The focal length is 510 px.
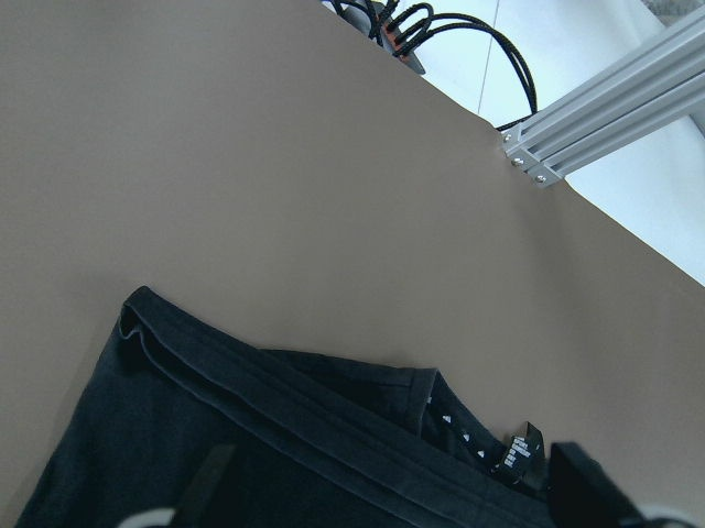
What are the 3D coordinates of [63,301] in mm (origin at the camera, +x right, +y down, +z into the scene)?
(-150, 18, 265)

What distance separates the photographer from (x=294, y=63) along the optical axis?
1.323 ft

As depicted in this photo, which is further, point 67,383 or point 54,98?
point 54,98

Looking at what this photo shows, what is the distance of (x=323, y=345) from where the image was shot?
0.340 meters

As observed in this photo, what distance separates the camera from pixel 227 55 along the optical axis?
1.224ft

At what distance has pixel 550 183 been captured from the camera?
520mm

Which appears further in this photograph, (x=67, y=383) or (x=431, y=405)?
(x=431, y=405)

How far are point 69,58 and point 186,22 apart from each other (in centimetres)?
8.9

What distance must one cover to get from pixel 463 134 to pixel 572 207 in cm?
15.2

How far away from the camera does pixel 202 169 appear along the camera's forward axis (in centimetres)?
33.6

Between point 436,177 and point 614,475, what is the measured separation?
0.301m

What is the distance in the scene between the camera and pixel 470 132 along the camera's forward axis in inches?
19.23

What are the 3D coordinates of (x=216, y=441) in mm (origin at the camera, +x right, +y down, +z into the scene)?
(-76, 97, 284)

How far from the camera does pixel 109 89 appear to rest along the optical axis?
1.057 feet

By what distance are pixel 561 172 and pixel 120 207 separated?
0.405m

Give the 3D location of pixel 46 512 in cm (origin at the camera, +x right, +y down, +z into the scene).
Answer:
(-14.1, 11.3, 23.4)

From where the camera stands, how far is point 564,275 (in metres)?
0.496

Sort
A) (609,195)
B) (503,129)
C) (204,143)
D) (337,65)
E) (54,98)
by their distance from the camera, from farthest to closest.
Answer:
(609,195)
(503,129)
(337,65)
(204,143)
(54,98)

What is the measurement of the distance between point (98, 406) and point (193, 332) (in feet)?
0.200

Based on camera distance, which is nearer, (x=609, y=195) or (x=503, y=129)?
(x=503, y=129)

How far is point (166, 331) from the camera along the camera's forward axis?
28.7cm

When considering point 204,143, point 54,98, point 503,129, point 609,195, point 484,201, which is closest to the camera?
point 54,98

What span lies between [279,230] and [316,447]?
0.469 ft
